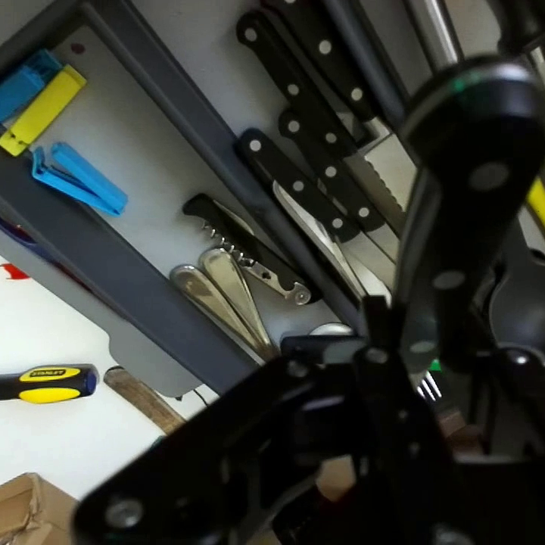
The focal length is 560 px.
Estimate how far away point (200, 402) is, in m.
0.52
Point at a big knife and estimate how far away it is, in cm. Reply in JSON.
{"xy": [383, 167], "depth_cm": 36.9}
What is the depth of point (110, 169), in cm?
36.4
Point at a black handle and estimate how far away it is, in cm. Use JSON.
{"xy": [319, 23], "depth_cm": 31.3}
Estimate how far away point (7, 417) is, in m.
0.51
